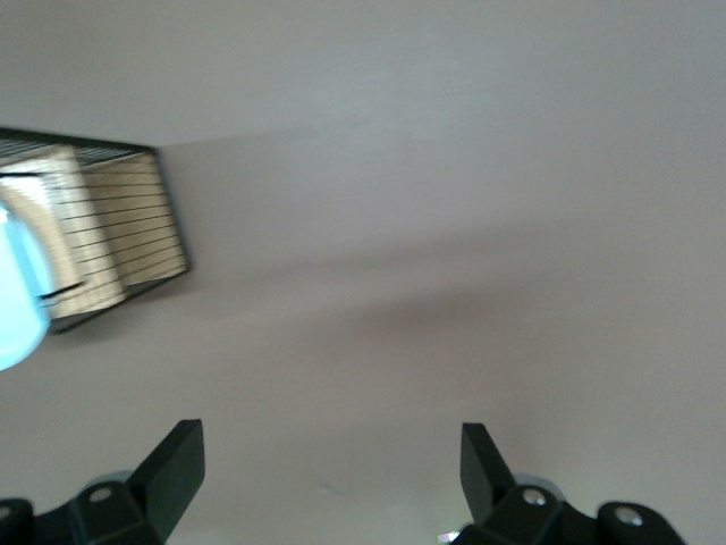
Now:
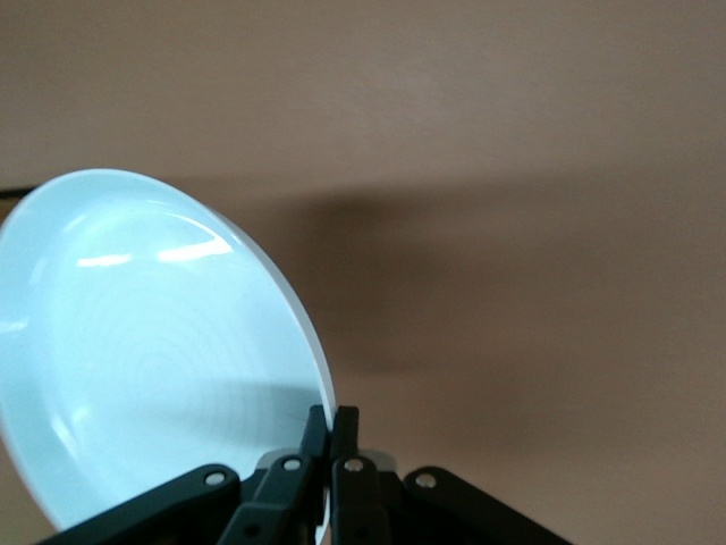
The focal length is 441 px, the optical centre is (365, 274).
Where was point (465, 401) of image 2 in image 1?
[494, 315]
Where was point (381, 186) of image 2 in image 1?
[408, 129]
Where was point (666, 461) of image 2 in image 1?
[667, 347]
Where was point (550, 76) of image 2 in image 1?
[537, 27]
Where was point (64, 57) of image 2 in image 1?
[124, 42]
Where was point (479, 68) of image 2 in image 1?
[480, 25]
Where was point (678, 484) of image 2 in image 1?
[679, 366]
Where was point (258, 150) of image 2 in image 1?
[300, 108]
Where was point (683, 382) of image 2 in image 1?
[671, 272]
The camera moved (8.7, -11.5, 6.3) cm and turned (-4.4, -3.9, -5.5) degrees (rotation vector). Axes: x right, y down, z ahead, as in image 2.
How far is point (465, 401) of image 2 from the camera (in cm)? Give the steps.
In image 1: (494, 315)
Lens distortion: small
Without the rotation = (494, 315) rotated by (4.4, 3.9, 5.5) degrees = (523, 295)
Shift in y = 295 - 401 = -106 px
Pixels from centre = 295 - 274 = 21 px
Depth = (focal length × move down - pixels from centre × move ahead) / shift = (441 × (-11.5) - 21 × 6.3) / (-106) = (-5071.5 - 132.3) / (-106) = -5203.8 / (-106) = 49.1 cm
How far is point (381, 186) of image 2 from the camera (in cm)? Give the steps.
In image 1: (408, 129)
Lens distortion: small
Without the rotation = (408, 129) rotated by (4.4, 3.9, 5.5) degrees = (456, 95)
Shift in y = 95 - 186 = -91 px
Pixels from centre = 95 - 274 = -179 px
Depth = (focal length × move down - pixels from centre × move ahead) / shift = (441 × (-11.5) - (-179) × 6.3) / (-91) = (-5071.5 - (-1127.7)) / (-91) = -3943.8 / (-91) = 43.3 cm
